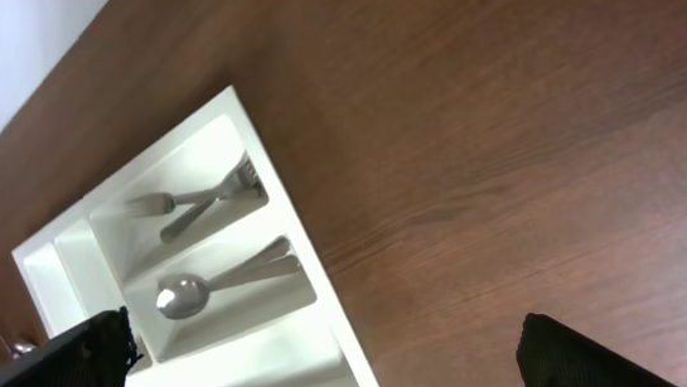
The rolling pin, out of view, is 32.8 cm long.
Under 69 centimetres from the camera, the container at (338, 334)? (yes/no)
yes
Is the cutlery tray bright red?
No, the cutlery tray is white.
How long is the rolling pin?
32.8 cm
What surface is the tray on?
A brown wood-grain surface
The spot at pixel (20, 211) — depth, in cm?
60.2 centimetres
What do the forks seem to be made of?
They seem to be made of metal.
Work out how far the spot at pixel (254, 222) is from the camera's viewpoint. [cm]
39.9 centimetres
